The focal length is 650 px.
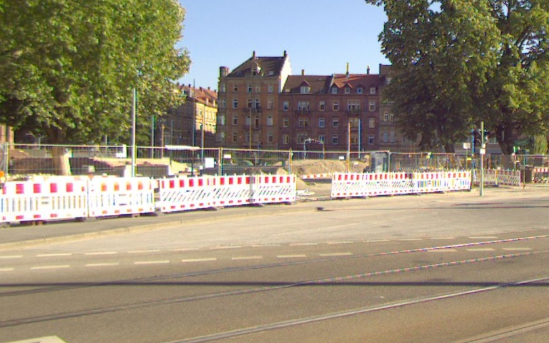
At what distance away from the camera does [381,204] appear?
2197cm

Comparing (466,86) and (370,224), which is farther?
(466,86)

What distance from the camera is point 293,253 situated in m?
10.1

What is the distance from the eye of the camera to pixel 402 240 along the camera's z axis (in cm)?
1137

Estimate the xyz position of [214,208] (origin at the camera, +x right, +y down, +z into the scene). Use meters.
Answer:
(-1.69, 1.06, 20.04)

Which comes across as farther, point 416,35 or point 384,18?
point 384,18

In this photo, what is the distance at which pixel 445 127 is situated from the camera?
167 feet

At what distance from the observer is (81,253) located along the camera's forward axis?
10.9 meters

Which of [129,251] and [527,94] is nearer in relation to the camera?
[129,251]

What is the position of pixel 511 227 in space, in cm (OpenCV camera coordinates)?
(504, 118, 1321)

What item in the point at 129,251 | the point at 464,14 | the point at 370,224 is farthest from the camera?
the point at 464,14

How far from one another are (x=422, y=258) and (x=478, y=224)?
498 centimetres

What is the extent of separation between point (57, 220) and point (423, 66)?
38.6 m

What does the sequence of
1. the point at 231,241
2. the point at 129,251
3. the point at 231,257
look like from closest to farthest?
the point at 231,257 → the point at 129,251 → the point at 231,241

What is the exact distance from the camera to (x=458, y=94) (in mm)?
48903

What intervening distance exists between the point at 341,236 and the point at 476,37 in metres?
42.5

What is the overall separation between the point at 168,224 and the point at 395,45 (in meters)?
42.7

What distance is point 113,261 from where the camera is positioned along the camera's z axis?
997 centimetres

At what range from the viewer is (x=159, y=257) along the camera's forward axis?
10020mm

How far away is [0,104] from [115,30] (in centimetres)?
3617

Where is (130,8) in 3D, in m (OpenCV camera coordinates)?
(-6.26, -7.02, 30.50)

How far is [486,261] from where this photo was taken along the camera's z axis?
893 cm

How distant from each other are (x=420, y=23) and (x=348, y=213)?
3546 cm
